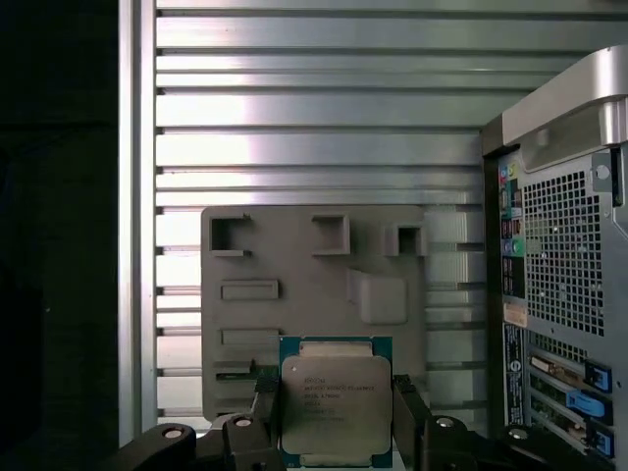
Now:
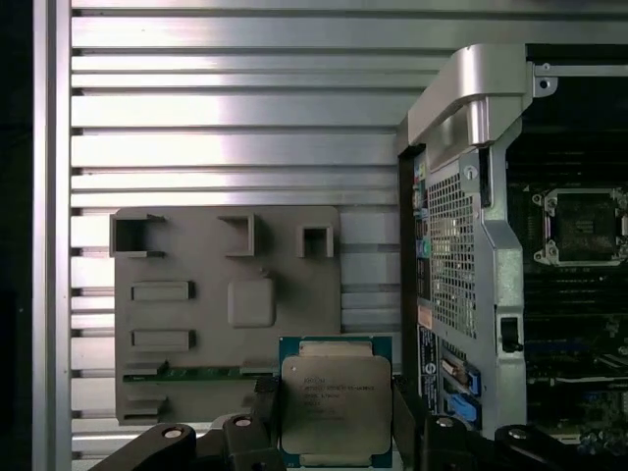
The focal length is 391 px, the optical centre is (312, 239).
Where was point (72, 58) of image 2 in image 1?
[156, 58]
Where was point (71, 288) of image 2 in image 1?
[156, 287]
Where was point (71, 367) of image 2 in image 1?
[156, 366]
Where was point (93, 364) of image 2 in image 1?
[179, 363]
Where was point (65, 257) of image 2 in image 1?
[150, 256]
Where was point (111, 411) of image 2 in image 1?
[198, 409]
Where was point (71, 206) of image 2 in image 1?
[155, 205]
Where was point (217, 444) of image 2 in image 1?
on the gripper
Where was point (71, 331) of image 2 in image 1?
[156, 329]
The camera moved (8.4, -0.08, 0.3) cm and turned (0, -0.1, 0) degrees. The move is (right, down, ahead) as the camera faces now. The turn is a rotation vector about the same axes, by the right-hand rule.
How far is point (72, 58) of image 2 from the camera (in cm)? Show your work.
Same point in image 1: (156, 58)
Lens distortion: small
With the camera's turn undone = (156, 58) rotated by (0, 0.1, 0) degrees = (157, 58)
Disparity in x = 157 - 72 = 85 px
Pixels from centre = 157 - 312 = -155 px
Depth = (focal length * move right - pixels from centre * move ahead) / disparity = (391 * 8.4 - (-155) * 0.3) / 85 = (3284.4 - (-46.5)) / 85 = 3330.9 / 85 = 39.2 cm
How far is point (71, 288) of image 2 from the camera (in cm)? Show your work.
Same point in image 1: (156, 287)
Lens distortion: small
With the camera's turn undone = (156, 287) rotated by (0, 0.1, 0) degrees = (157, 287)
Disparity in x = 157 - 71 = 86 px
Pixels from centre = 157 - 312 = -155 px
Depth = (focal length * move right - pixels from centre * move ahead) / disparity = (391 * 8.4 - (-155) * 0.3) / 86 = (3284.4 - (-46.5)) / 86 = 3330.9 / 86 = 38.7 cm
